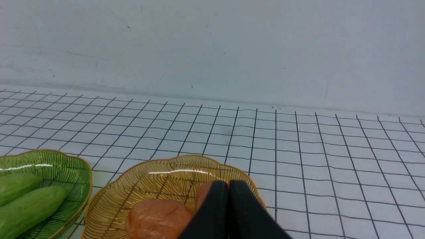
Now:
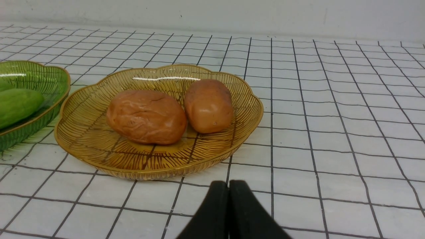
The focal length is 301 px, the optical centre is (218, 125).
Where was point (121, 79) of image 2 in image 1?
[137, 171]
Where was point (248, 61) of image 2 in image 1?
[254, 140]
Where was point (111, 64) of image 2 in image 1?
[127, 144]
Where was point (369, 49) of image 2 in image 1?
[369, 126]
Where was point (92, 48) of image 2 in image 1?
[110, 122]
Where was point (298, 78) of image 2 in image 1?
[300, 163]
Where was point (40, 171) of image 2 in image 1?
out of view
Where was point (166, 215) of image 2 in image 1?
out of view
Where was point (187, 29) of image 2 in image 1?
[198, 98]
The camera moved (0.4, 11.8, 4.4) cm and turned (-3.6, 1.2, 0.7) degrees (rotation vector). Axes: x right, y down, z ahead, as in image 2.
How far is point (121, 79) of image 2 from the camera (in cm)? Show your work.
In image 1: (137, 171)
Lens distortion: small
Corrected for the turn = (137, 171) rotated by (3.6, -1.2, -0.7) degrees = (131, 153)
Shift in y = 153 − 79 = 74 px
Pixels from centre = 153 − 125 = 28 px
Depth = (focal length × move down − pixels from centre × move ahead) / shift = (301 × 11.8 − 28 × 4.4) / 74 = (3551.8 − 123.2) / 74 = 3428.6 / 74 = 46.3 cm
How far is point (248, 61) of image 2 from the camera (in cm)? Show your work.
In image 1: (254, 140)
Lens distortion: small
Corrected for the turn = (254, 140) rotated by (3.6, -1.2, -0.7) degrees = (248, 121)
Shift in y = 121 − 61 = 60 px
Pixels from centre = 121 − 125 = -4 px
Depth = (focal length × move down − pixels from centre × move ahead) / shift = (301 × 11.8 − (-4) × 4.4) / 60 = (3551.8 − (-17.6)) / 60 = 3569.4 / 60 = 59.5 cm
